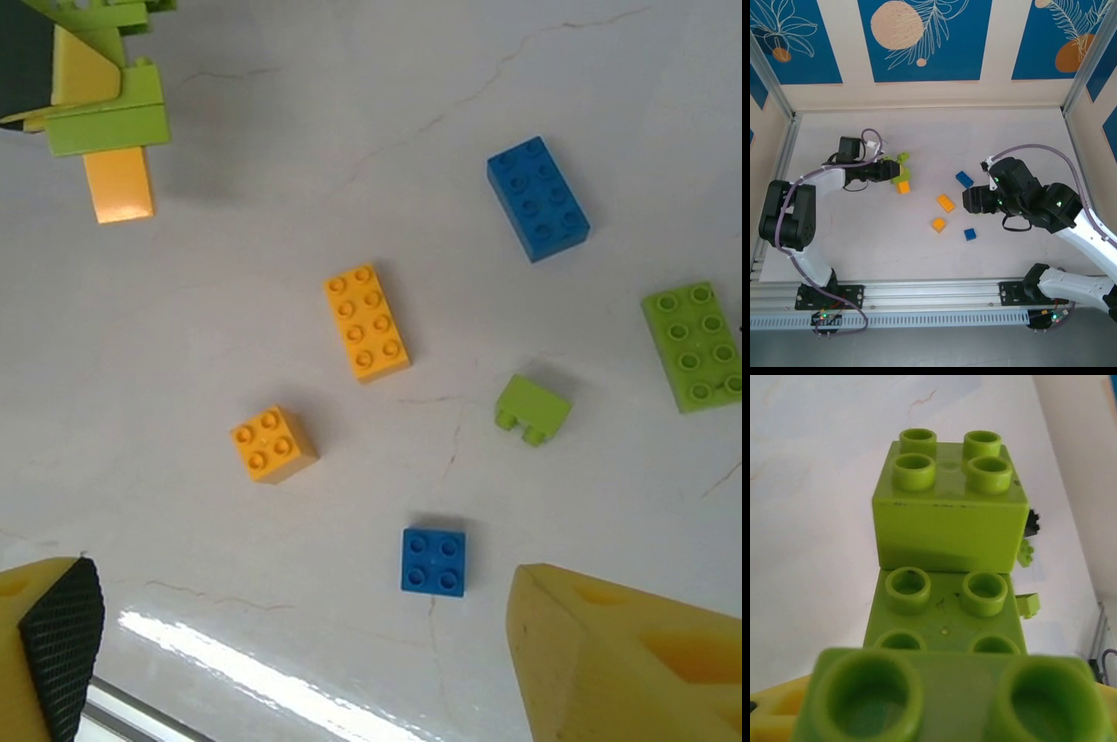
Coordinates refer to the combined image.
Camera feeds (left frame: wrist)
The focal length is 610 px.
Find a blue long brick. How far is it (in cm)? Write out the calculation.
Pixel: (538, 197)
Edge pixels: (511, 146), (562, 249)
Size in the image = √((562 - 511)² + (249 - 146)²) = 115 px
Actual size ≈ 6.7 cm
Distance = focal length · actual size / size in the image = 610 · 6.7 / 115 = 35.5 cm
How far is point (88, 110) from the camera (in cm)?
31.0
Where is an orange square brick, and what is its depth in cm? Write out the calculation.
Pixel: (273, 444)
Edge pixels: (257, 416), (288, 475)
Size in the image = √((288 - 257)² + (475 - 416)²) = 67 px
Actual size ≈ 3.7 cm
Distance = focal length · actual size / size in the image = 610 · 3.7 / 67 = 33.7 cm
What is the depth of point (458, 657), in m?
0.31
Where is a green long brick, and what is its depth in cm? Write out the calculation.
Pixel: (698, 345)
Edge pixels: (675, 287), (718, 405)
Size in the image = √((718 - 675)² + (405 - 287)²) = 126 px
Actual size ≈ 6.3 cm
Distance = focal length · actual size / size in the image = 610 · 6.3 / 126 = 30.5 cm
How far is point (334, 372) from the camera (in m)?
0.37
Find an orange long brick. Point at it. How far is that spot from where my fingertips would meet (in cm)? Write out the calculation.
Where the fingertips would meet: pixel (302, 588), depth ≈ 9.4 cm
Orange long brick: pixel (364, 322), depth ≈ 34.9 cm
Ahead = object depth - fingertip depth = 34.9 - 9.4 = 25.5 cm
Right of the fingertips ≈ 3.9 cm
Down from the fingertips ≈ -6.2 cm
Total distance = √(ahead² + right² + down²) = √(25.5² + 3.9² + (-6.2)²) = 26.5 cm
